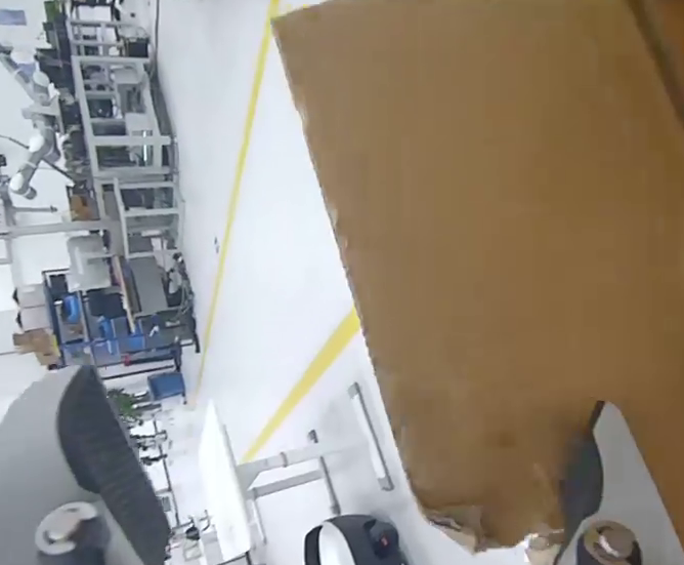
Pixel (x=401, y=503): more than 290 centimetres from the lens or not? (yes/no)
No
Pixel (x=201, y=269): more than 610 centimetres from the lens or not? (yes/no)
No
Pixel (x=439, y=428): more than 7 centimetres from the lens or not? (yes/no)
Yes
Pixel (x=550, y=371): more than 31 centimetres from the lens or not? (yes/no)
No
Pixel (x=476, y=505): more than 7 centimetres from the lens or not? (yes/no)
Yes
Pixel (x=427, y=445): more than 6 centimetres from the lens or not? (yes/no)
Yes
